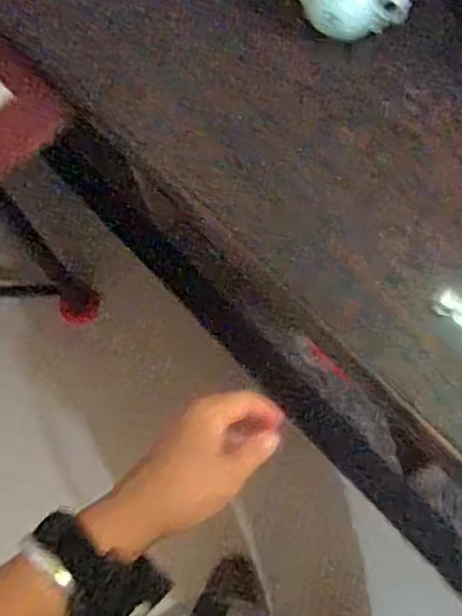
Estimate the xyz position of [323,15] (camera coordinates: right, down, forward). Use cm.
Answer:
(10.6, -33.5, 69.5)

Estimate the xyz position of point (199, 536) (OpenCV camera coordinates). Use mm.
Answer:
(-57, 455, 1277)

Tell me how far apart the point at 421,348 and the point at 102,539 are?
36.1 centimetres

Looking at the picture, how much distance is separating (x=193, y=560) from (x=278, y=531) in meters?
0.177

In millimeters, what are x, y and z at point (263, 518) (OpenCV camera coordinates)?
(71, 434, 1305)

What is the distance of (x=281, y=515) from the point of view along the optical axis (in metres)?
1.303

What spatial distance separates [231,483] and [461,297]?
1.166 feet

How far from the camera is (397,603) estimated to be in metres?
1.443

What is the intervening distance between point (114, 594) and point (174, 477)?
0.083 metres

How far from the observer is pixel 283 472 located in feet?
4.381

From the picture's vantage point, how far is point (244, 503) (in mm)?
1315

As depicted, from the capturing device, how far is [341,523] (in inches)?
50.60

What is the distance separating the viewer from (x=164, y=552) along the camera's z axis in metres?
1.237

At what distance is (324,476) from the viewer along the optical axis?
1.327 metres

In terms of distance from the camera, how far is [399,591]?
1.446 meters

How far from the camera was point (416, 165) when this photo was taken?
669 mm

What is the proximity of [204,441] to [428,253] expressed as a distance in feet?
1.186
